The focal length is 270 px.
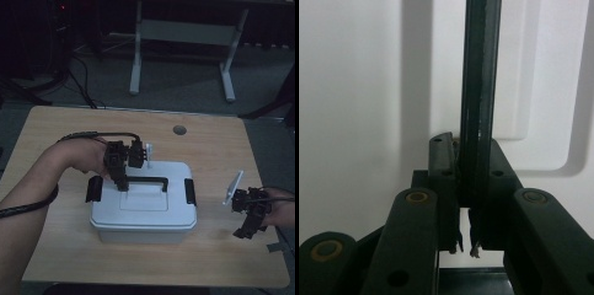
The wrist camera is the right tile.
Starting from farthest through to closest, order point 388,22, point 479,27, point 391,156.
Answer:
point 391,156, point 388,22, point 479,27

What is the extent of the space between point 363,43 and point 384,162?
0.068m

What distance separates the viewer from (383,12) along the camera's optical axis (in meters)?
0.133

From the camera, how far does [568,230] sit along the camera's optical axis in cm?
6.4

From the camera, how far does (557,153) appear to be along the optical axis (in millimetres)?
170

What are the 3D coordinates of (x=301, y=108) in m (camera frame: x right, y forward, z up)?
(-0.082, 0.147, 0.022)

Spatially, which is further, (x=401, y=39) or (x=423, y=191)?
(x=401, y=39)

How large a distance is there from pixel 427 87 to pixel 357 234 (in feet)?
0.338

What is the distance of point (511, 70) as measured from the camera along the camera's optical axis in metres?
0.152

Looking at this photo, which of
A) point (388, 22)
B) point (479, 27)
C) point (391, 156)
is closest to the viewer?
point (479, 27)

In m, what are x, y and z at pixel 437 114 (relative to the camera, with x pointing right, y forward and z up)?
(-0.006, 0.155, 0.019)

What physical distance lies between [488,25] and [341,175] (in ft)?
0.417

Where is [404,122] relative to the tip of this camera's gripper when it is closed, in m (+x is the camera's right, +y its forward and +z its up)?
(-0.030, 0.042, 0.022)

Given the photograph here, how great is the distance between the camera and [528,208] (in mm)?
73

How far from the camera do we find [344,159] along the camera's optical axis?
16.0 cm

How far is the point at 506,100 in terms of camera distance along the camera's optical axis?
6.24 inches

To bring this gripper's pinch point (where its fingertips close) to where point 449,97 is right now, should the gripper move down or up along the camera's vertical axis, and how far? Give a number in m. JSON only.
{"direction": "up", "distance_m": 0.036}

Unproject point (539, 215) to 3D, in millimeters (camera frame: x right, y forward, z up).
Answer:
(24, 70, -18)

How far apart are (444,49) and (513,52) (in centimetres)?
3.8

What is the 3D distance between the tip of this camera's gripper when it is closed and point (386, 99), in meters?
0.063

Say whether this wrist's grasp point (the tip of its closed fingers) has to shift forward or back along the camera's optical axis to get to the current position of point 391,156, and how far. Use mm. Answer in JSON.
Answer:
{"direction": "forward", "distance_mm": 47}

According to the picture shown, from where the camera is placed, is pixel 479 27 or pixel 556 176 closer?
pixel 479 27

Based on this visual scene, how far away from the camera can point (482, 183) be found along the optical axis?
82 mm

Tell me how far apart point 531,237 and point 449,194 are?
27 mm

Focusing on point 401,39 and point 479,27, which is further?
point 401,39

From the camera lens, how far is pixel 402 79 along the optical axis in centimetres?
14.7

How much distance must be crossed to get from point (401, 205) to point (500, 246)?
3.5 cm
